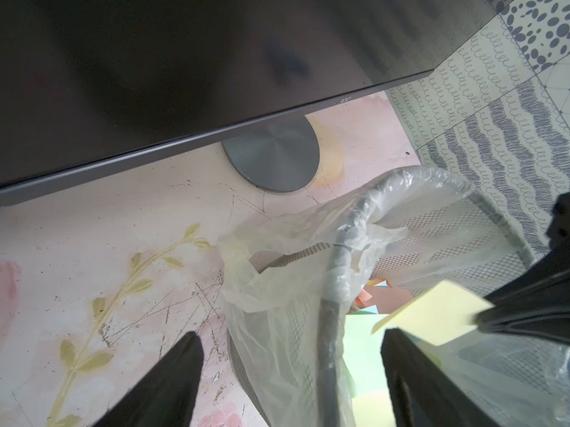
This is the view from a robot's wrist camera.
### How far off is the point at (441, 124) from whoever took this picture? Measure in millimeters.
672 millimeters.

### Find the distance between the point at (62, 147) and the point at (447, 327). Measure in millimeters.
261 millimeters.

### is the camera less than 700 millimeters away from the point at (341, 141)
Yes.

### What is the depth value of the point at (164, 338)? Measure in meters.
0.296 meters.

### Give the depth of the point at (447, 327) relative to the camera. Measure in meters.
0.177 meters.

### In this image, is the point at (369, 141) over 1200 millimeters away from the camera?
No.

